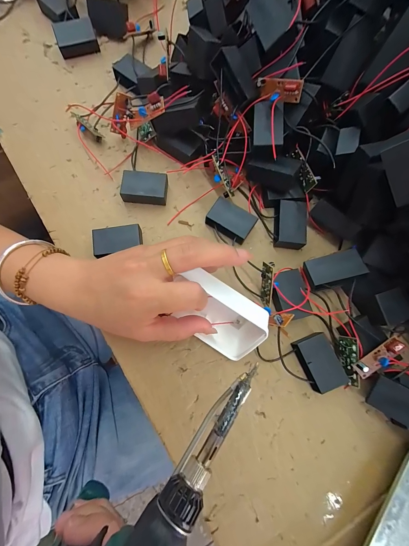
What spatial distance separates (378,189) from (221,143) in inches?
5.84

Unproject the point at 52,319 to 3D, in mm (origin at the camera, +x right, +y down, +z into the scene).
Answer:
(-240, 74, 348)

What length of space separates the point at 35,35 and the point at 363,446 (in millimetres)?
611

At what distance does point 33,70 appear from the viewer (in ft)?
1.004

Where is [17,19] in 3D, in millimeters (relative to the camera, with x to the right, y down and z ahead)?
(-255, -339, 320)

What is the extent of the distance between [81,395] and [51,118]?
1.227ft

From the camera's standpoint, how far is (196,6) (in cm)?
24.9

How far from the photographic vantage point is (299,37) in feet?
0.750

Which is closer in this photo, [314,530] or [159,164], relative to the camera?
[314,530]

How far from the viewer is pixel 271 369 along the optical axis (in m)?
0.227

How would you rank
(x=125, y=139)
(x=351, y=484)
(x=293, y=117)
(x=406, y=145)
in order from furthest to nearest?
1. (x=125, y=139)
2. (x=293, y=117)
3. (x=351, y=484)
4. (x=406, y=145)

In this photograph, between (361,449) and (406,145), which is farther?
(361,449)

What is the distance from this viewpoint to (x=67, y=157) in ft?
0.893

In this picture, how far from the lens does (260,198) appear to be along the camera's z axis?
26.9 centimetres

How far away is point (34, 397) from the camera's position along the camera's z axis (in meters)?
0.275

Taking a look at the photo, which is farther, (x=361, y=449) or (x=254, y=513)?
(x=361, y=449)

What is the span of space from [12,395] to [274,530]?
0.949 ft

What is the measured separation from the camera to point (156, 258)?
0.159m

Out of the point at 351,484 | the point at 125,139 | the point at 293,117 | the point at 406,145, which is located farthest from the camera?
the point at 125,139

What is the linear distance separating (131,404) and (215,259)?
325 mm

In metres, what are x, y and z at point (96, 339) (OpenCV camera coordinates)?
(-0.192, 0.119, 0.394)

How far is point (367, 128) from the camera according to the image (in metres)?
0.215

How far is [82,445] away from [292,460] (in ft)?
0.941
